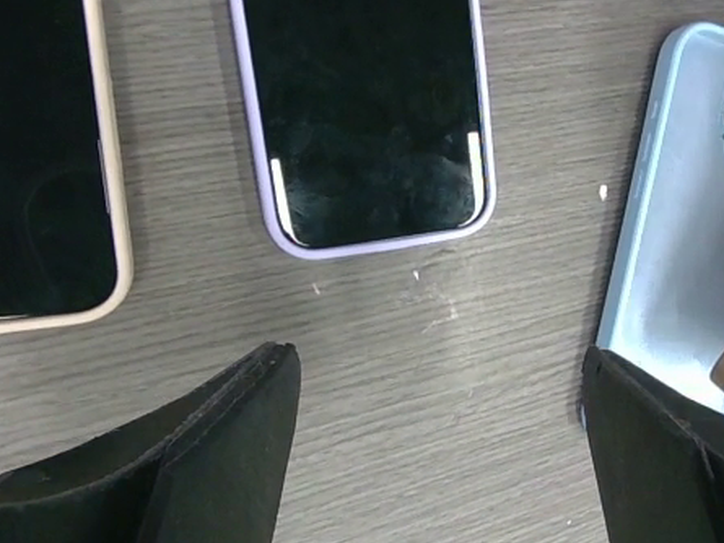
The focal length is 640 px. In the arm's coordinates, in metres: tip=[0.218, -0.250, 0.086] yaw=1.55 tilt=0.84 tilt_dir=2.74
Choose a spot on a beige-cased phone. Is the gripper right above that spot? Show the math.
Beige-cased phone: at (13, 137)
Going straight down, the gripper lands at: (359, 317)
Gap right in the picture ≈ -0.093 m
Gap up in the picture ≈ 0.054 m
Picture right, in the arm's axes = (cos(yaw), sin(yaw)) = (cos(1.55), sin(1.55)) = (0.021, 1.000)
Picture up, in the arm's axes = (-sin(yaw), cos(yaw)) = (-1.000, 0.021)
Move = gap right × picture right + gap up × picture up = -0.093 × (0.021, 1.000) + 0.054 × (-1.000, 0.021) = (-0.056, -0.092) m
New position = tip + move = (0.218, -0.250) + (-0.056, -0.092) = (0.162, -0.342) m
Distance to move = √((-0.056)² + (-0.092)²) = 0.108 m
Lined up (within 0.02 m)? 0.108 ≥ 0.02, so no
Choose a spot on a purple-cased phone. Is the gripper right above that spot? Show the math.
Purple-cased phone: at (363, 72)
Going straight down, the gripper lands at: (359, 317)
Gap right in the picture ≈ -0.002 m
Gap up in the picture ≈ 0.078 m
Picture right, in the arm's axes = (cos(yaw), sin(yaw)) = (cos(1.55), sin(1.55)) = (0.021, 1.000)
Picture up, in the arm's axes = (-sin(yaw), cos(yaw)) = (-1.000, 0.021)
Move = gap right × picture right + gap up × picture up = -0.002 × (0.021, 1.000) + 0.078 × (-1.000, 0.021) = (-0.078, 0.000) m
New position = tip + move = (0.218, -0.250) + (-0.078, 0.000) = (0.140, -0.250) m
Distance to move = √((-0.078)² + 0.000²) = 0.078 m
Lined up (within 0.02 m)? 0.078 ≥ 0.02, so no
